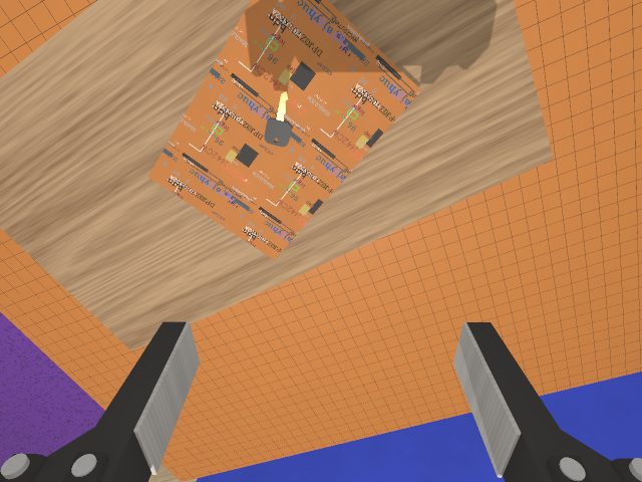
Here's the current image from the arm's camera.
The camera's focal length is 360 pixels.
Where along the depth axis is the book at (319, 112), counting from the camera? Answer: approx. 314 mm
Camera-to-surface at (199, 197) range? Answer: approx. 354 mm
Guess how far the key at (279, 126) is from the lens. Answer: approx. 317 mm
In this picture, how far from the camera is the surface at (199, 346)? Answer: approx. 469 mm
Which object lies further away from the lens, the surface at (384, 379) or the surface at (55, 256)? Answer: the surface at (384, 379)
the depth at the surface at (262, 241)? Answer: approx. 376 mm
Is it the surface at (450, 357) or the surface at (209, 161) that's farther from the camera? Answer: the surface at (450, 357)
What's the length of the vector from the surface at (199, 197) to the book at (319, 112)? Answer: approx. 143 mm
